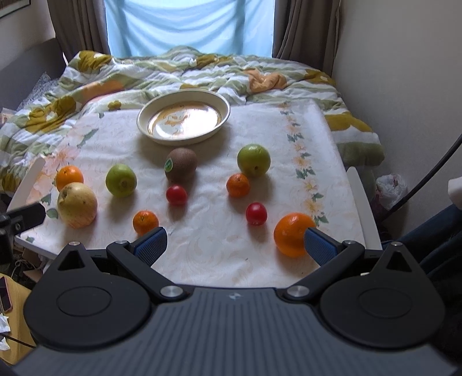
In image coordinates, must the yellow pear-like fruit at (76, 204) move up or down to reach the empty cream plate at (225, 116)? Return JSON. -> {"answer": "up"}
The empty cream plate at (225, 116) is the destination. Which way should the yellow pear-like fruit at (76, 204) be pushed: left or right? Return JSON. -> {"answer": "right"}
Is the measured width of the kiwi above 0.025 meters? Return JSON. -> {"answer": true}
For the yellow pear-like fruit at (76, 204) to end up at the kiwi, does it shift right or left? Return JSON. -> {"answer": "right"}
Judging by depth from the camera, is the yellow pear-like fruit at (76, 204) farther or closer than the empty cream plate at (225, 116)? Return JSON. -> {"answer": "closer"}
